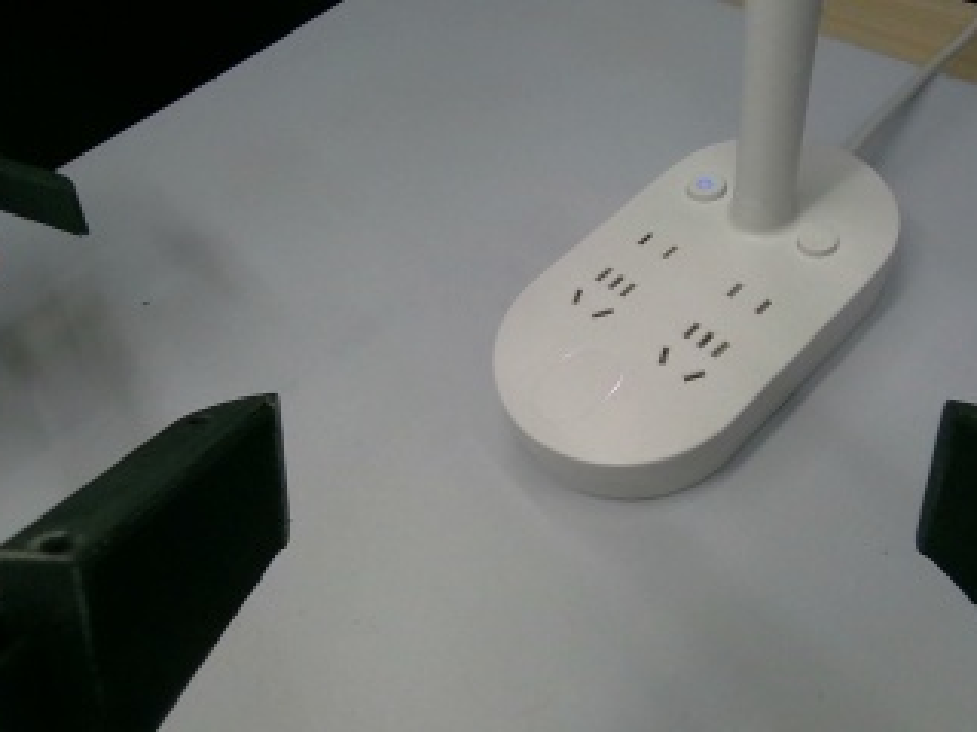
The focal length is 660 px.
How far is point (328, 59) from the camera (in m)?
0.466
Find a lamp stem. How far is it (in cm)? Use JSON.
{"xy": [773, 108], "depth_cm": 21.2}
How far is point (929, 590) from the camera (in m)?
0.203
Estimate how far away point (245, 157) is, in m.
0.421
